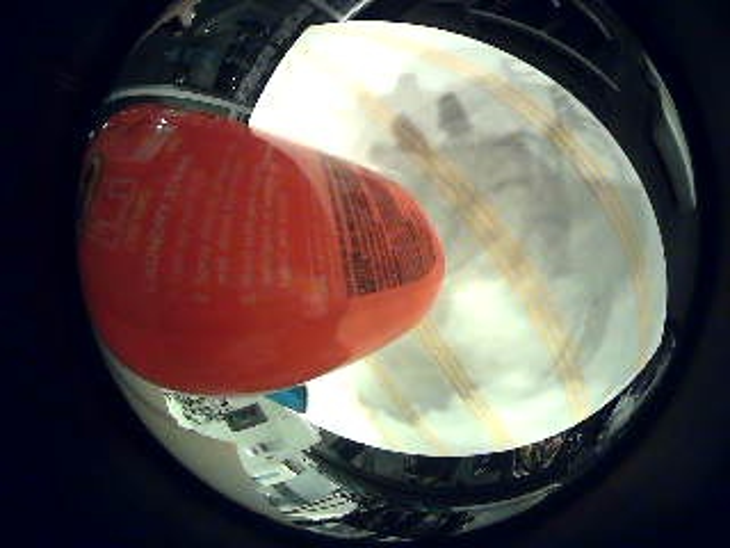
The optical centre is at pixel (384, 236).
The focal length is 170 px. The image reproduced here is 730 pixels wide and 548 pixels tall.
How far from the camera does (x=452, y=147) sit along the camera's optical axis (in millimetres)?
95

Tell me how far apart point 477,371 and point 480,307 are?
0.05 m

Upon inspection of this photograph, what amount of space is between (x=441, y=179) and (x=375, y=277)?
0.08m

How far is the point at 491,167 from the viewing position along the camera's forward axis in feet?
0.27

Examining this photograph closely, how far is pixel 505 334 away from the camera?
74 mm

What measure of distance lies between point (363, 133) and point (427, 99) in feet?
0.20

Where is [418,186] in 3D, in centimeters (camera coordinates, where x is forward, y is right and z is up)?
(10.6, 1.8, 2.6)

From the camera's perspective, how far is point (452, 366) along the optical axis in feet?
0.29

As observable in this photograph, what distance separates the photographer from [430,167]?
4.03 inches

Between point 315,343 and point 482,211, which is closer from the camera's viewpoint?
point 315,343

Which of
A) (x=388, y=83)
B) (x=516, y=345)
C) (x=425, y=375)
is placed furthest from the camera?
(x=388, y=83)

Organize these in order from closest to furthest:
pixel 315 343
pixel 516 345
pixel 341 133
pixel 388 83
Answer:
pixel 315 343, pixel 516 345, pixel 388 83, pixel 341 133

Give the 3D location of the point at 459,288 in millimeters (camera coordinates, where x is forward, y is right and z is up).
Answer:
(90, 40, -35)

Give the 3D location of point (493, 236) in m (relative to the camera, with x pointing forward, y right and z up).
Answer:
(0.082, 0.055, -0.005)

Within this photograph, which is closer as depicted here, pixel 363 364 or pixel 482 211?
pixel 482 211

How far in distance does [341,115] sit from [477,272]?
7.30 inches

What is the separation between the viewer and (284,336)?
0.02 meters

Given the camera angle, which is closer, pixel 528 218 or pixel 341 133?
pixel 528 218

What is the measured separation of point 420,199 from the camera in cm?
10.5

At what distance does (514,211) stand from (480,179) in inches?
1.00

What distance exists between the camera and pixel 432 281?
63mm

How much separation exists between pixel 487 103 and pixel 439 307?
0.13 meters

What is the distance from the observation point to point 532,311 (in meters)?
0.07
